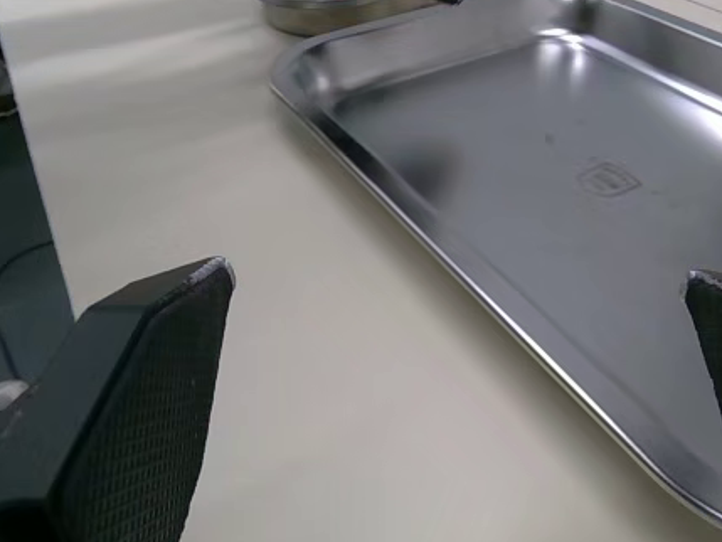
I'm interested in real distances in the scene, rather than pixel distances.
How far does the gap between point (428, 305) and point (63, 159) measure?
19.4cm

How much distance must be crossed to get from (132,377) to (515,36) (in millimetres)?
345

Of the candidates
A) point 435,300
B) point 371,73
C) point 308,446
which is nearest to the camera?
point 308,446

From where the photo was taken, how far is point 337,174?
280mm

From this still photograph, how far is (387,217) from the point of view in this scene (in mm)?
255

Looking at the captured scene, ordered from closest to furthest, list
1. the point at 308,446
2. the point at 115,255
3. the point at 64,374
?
the point at 64,374 < the point at 308,446 < the point at 115,255

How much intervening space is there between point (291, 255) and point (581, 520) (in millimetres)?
134

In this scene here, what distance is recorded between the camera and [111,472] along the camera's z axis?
0.213 ft

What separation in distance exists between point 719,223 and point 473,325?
0.11 meters

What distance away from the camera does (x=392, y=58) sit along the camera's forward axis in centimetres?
34.0

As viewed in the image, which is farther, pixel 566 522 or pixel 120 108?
pixel 120 108

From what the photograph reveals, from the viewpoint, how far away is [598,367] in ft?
0.56

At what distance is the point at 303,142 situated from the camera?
30.2cm

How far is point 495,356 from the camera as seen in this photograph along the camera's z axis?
0.652 ft

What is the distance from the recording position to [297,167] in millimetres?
287

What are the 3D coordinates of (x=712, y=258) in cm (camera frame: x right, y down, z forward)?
(12.5, -0.4, 22.4)

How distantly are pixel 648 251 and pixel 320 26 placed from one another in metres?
0.25

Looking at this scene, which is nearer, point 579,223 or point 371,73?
point 579,223

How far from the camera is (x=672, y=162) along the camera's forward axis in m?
0.27

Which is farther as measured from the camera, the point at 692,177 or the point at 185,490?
the point at 692,177

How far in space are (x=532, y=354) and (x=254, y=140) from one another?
0.18 metres

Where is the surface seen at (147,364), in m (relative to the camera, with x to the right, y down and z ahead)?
(-0.023, 0.010, 0.072)

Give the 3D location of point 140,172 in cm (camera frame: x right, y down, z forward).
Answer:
(-9.7, -4.3, 29.4)
